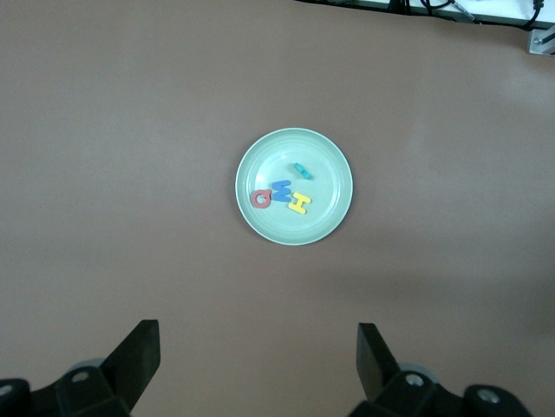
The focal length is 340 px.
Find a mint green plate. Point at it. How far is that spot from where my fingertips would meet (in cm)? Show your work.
Where the fingertips would meet: at (259, 339), depth ≈ 16.4 cm
Mint green plate: at (269, 162), depth ≈ 59.1 cm
Ahead = object depth - fingertip depth = 59.1 - 16.4 = 42.7 cm
Right of the fingertips ≈ -0.9 cm
Down from the fingertips ≈ -14.9 cm
Total distance = sqrt(ahead^2 + right^2 + down^2) = sqrt(42.7^2 + (-0.9)^2 + (-14.9)^2) = 45.2 cm
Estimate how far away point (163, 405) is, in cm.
61.6
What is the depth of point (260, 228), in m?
0.58
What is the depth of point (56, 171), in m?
0.59
